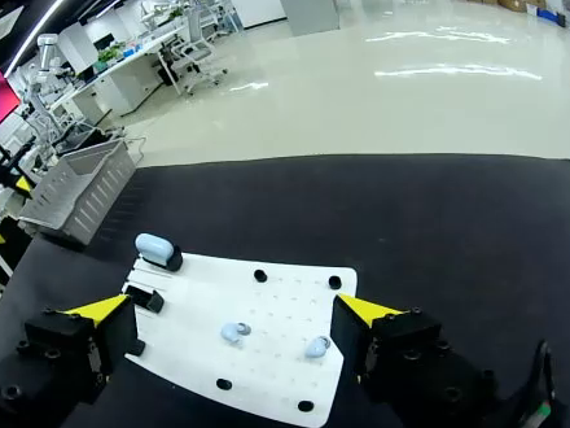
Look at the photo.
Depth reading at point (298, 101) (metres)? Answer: roughly 2.12 metres
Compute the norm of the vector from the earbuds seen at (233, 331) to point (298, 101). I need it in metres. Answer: roughly 2.14 metres
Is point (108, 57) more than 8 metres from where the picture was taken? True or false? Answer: false
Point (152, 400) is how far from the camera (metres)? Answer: roughly 0.22 metres
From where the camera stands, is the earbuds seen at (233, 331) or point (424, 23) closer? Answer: the earbuds seen at (233, 331)
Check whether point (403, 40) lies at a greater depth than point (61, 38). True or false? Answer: false
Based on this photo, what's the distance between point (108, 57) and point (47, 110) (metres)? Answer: roughly 1.88 metres
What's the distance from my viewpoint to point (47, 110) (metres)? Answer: roughly 1.88 metres
